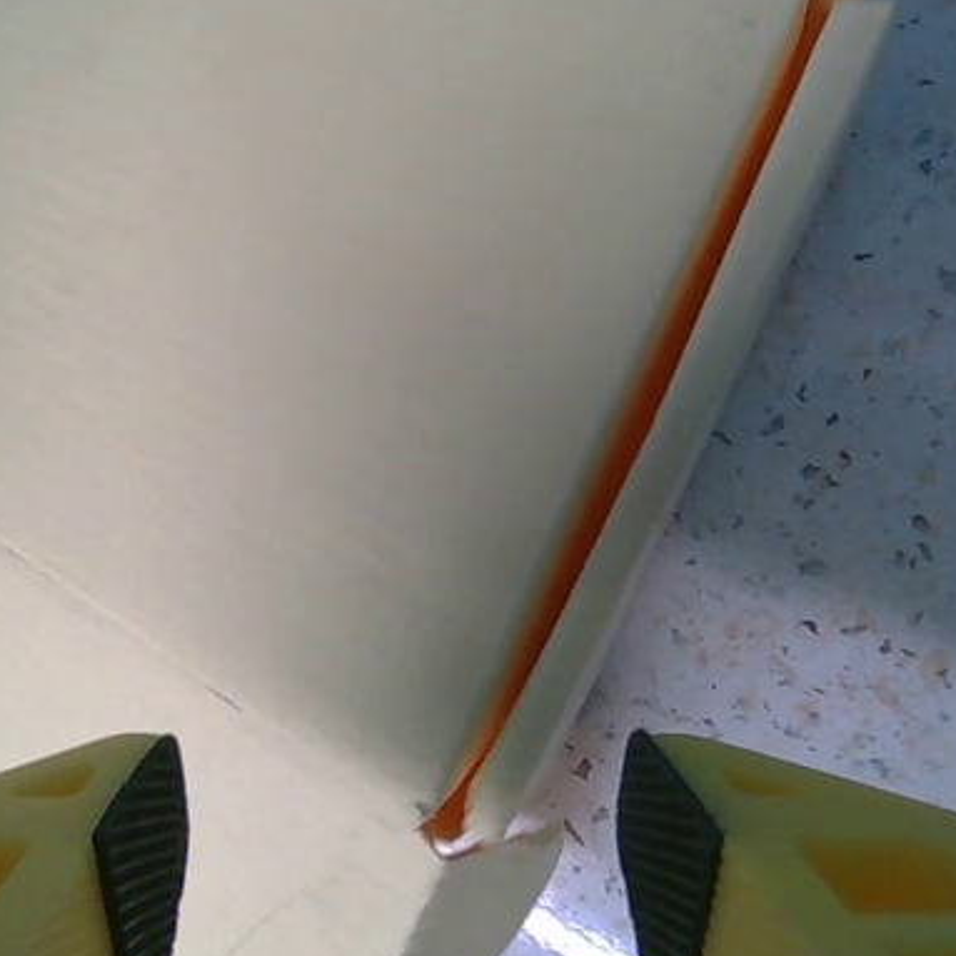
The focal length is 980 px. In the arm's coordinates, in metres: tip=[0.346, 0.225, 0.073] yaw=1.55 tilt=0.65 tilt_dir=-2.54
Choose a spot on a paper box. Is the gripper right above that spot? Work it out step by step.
Paper box: pixel (288, 233)
Spot straight below the gripper: (466, 737)
Error right in the picture ≈ -0.021 m
Error up in the picture ≈ 0.059 m
Picture right, in the arm's axes = (cos(yaw), sin(yaw)) = (cos(1.55), sin(1.55)) = (0.021, 1.000)
Picture up, in the arm's axes = (-sin(yaw), cos(yaw)) = (-1.000, 0.021)
Move = error right · picture right + error up · picture up = -0.021 · (0.021, 1.000) + 0.059 · (-1.000, 0.021) = (-0.059, -0.020) m
New position = tip + move = (0.346, 0.225) + (-0.059, -0.020) = (0.287, 0.205) m
Distance to move = √((-0.059)² + (-0.020)²) = 0.062 m
Lined up (within 0.02 m)? 0.062 ≥ 0.02, so no
